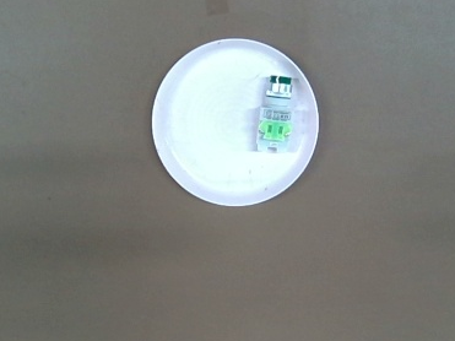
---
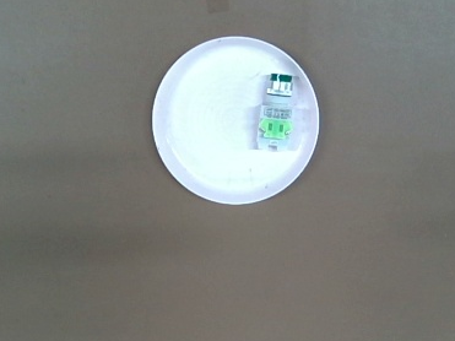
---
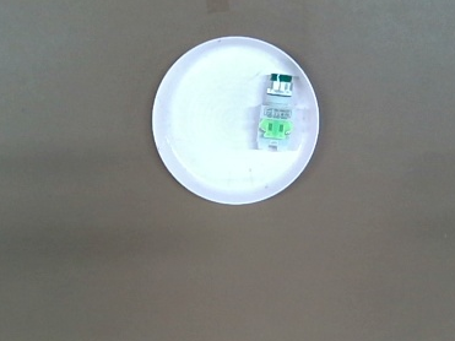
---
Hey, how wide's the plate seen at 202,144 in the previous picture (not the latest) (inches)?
Approx. 7 inches
